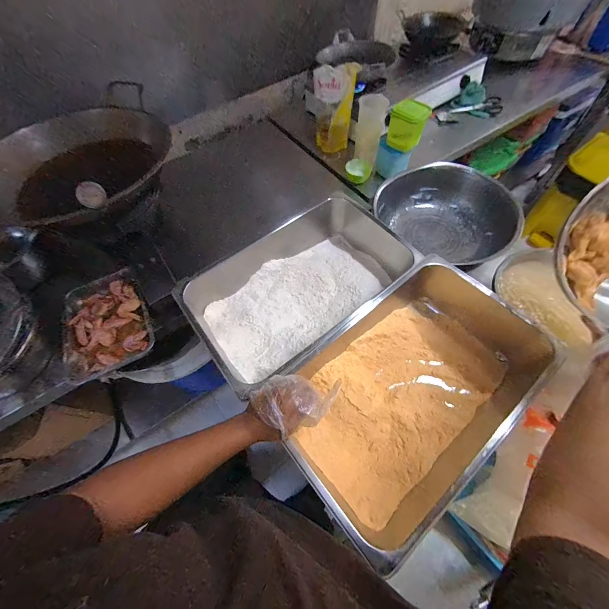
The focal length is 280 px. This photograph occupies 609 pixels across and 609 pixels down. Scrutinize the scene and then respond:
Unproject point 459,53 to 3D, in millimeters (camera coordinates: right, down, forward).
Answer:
(660, -1068, 1177)

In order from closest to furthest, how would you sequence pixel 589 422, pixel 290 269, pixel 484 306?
1. pixel 589 422
2. pixel 484 306
3. pixel 290 269

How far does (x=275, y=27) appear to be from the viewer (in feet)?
4.107

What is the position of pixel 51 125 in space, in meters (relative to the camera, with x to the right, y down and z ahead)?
(-0.678, -0.478, 0.740)

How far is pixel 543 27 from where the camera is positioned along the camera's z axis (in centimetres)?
114.1

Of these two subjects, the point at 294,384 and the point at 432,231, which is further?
the point at 432,231

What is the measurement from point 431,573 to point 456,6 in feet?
7.911

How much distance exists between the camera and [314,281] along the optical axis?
0.773m

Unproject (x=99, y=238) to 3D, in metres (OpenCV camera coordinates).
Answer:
(-0.548, -0.175, 0.740)

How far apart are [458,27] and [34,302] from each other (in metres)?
1.773

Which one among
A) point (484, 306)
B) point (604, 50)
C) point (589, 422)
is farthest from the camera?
point (604, 50)

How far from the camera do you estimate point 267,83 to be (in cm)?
138.0

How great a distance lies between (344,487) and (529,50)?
184.5cm

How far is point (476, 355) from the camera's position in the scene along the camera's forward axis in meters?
0.661

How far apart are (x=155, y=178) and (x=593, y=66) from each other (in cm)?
214.1

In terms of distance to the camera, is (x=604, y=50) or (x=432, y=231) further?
(x=604, y=50)

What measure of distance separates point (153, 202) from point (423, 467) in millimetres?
940

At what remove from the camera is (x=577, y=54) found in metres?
1.381

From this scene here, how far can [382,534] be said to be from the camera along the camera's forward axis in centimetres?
47.2

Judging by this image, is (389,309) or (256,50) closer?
(389,309)

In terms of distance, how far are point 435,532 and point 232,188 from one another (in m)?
1.007

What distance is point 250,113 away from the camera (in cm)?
141.2

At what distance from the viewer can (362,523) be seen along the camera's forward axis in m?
0.488
